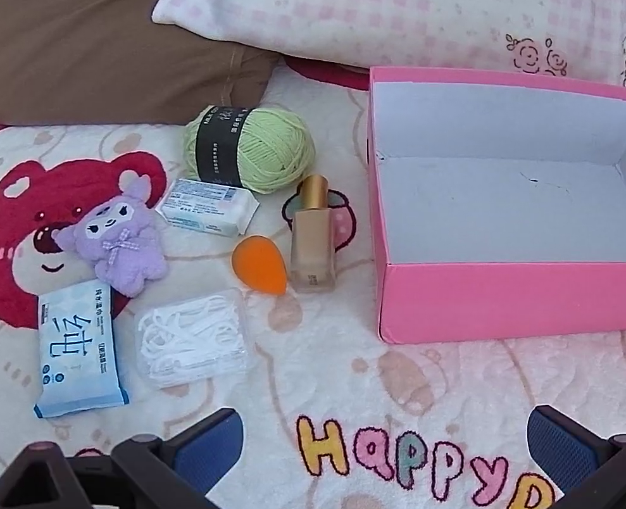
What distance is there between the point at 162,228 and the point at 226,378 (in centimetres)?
17.0

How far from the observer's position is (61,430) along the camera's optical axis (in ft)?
1.049

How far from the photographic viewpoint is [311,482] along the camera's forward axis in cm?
29.2

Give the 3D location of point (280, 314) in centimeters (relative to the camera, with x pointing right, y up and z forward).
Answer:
(-2.6, -4.7, 37.3)

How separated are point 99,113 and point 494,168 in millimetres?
450

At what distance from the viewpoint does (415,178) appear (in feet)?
1.454

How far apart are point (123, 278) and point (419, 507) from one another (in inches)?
11.57

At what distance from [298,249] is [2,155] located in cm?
44.5

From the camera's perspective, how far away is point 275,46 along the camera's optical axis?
1.554 feet

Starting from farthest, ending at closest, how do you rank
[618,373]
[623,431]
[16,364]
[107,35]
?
1. [107,35]
2. [16,364]
3. [618,373]
4. [623,431]

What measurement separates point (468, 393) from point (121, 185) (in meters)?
0.393

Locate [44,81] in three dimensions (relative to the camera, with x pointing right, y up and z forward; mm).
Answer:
(-345, 224, 499)

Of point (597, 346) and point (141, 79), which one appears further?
point (141, 79)

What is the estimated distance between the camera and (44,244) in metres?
0.429

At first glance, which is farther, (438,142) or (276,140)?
(438,142)

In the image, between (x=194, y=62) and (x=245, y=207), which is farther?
(x=194, y=62)

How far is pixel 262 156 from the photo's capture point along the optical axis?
1.319ft

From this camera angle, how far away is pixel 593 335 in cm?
33.5

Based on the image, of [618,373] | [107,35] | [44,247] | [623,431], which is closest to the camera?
[623,431]

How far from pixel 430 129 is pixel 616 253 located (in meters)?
0.215

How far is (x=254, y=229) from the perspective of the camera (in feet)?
1.402

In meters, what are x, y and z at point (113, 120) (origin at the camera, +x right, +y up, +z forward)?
(-0.240, 0.162, 0.512)

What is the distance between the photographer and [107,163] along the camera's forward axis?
0.489 metres
